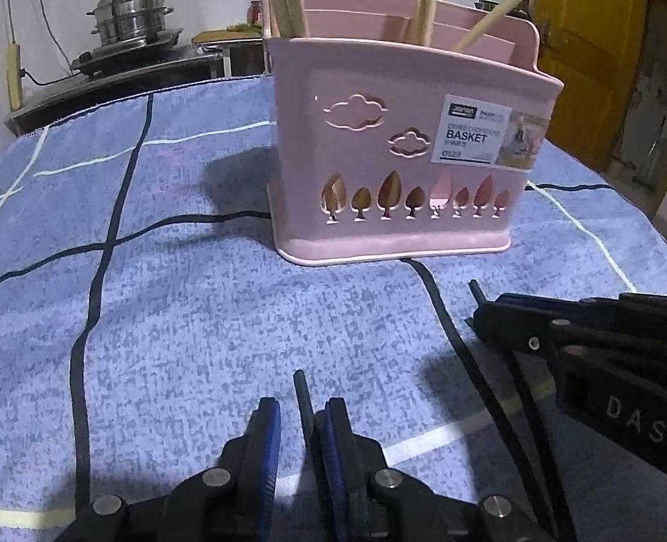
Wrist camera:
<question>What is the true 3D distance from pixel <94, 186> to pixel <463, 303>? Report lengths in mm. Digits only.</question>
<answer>274</answer>
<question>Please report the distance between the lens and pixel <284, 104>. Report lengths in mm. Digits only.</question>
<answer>133</answer>
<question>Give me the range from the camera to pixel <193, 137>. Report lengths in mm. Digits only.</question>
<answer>297</answer>
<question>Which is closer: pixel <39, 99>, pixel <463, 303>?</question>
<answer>pixel <463, 303></answer>
